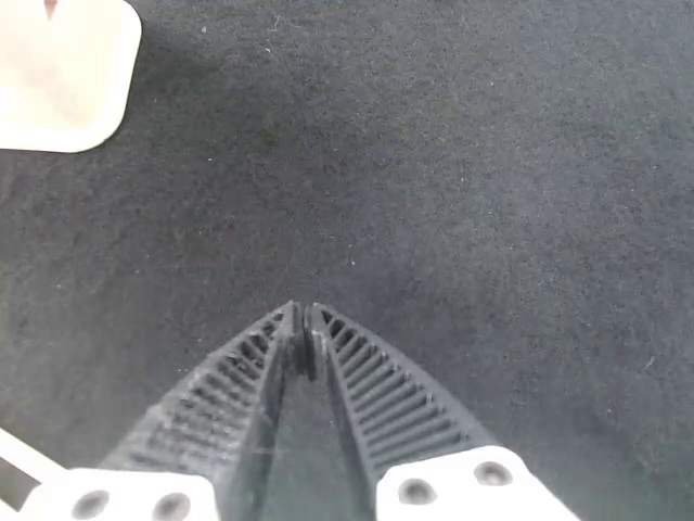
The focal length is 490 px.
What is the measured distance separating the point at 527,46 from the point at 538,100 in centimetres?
2.4

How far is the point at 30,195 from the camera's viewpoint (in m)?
0.182

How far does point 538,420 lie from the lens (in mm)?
157

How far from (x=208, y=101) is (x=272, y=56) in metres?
0.031

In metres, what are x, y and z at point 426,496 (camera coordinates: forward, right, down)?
(0.076, 0.013, 0.037)

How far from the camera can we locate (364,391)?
102 millimetres

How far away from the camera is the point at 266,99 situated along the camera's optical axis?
0.627 feet

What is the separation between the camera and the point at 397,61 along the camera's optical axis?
194 millimetres

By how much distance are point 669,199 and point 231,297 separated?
0.159m

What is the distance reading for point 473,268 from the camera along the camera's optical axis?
171mm

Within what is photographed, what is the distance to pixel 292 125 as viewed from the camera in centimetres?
18.8

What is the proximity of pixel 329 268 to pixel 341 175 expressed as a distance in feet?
0.117

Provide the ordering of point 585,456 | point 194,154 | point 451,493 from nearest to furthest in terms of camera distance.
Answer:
point 451,493 → point 585,456 → point 194,154

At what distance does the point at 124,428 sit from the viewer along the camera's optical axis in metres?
0.159

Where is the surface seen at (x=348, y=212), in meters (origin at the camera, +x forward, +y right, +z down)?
(0.178, 0.003, -0.015)

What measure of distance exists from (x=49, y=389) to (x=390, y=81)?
16.3cm

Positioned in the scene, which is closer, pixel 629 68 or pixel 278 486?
pixel 278 486

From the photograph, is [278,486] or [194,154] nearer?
[278,486]

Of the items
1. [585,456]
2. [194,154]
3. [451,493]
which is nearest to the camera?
[451,493]

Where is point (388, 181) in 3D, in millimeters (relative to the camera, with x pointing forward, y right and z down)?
(181, 18, -26)

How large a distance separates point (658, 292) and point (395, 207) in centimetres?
9.3

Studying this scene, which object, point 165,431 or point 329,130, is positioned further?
point 329,130

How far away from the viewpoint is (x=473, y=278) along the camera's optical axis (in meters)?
0.170
